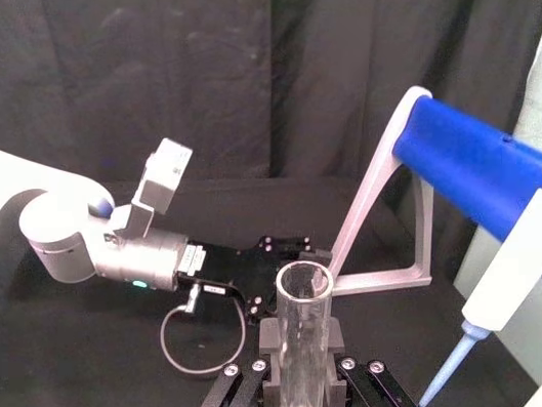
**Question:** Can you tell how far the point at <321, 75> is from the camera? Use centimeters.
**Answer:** Roughly 75.6 cm.

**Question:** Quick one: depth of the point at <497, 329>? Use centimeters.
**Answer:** Around 28.0 cm.

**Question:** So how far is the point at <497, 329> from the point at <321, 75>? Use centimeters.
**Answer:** They're about 58.2 cm apart.

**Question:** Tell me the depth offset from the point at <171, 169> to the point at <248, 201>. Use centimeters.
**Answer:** It's 47.0 cm farther away.

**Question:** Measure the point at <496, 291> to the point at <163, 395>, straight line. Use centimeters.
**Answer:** About 31.9 cm.

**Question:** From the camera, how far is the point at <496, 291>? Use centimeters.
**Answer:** That's 26.9 cm.

